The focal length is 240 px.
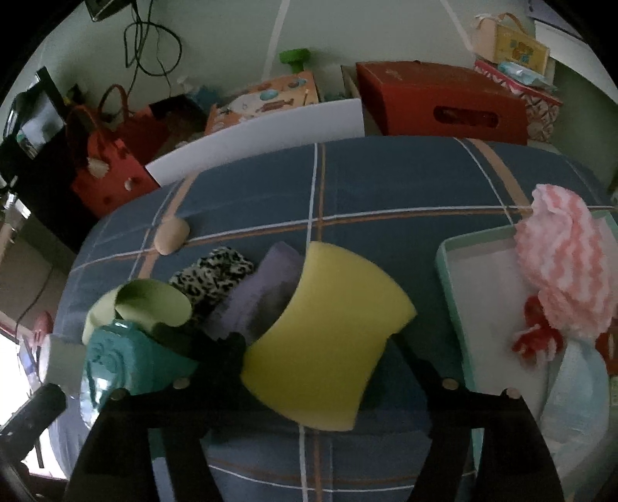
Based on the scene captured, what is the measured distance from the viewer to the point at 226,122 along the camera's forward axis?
368 mm

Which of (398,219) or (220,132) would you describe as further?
(220,132)

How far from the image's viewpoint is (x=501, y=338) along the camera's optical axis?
4.92 inches

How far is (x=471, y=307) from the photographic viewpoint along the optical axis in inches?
5.60

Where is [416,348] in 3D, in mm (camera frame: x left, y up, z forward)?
(-69, -50, 142)

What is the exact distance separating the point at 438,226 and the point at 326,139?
23.2 cm

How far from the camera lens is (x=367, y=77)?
1.141 feet

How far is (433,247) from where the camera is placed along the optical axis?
176mm

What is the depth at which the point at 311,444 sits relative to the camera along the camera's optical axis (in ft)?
0.412

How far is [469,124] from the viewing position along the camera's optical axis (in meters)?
0.300

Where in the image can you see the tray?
[456, 293]

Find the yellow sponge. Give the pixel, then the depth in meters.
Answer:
(328,340), 0.114 meters

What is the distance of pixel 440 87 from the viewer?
10.52 inches

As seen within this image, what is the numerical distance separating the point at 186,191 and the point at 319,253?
0.283 metres

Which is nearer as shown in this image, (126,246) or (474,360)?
(474,360)

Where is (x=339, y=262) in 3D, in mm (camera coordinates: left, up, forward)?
(-14, 5, 125)

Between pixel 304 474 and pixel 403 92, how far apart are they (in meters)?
0.488

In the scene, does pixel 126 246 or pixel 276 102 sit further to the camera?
pixel 276 102

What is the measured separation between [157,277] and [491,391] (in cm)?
32.7
